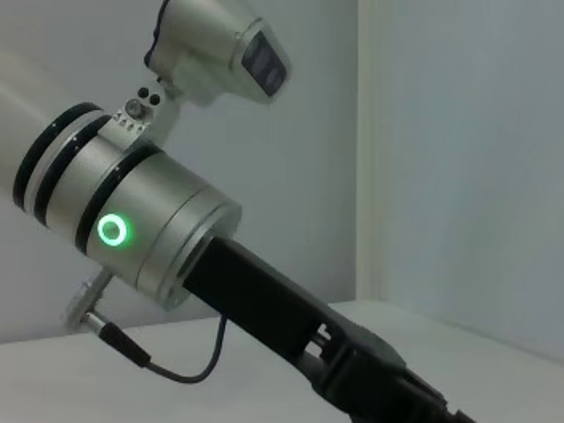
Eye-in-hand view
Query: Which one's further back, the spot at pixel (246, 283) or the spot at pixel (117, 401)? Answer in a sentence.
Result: The spot at pixel (117, 401) is more distant.
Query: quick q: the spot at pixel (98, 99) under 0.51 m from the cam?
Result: No.
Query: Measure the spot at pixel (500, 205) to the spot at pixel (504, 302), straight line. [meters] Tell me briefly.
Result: About 0.086 m apart.
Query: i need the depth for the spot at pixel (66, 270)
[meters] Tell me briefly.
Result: Estimated at 0.865 m.
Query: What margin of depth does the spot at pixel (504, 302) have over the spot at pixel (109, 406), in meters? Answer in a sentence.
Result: I'd say 0.151 m.
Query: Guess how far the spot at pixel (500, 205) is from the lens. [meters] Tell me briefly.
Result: About 0.826 m.
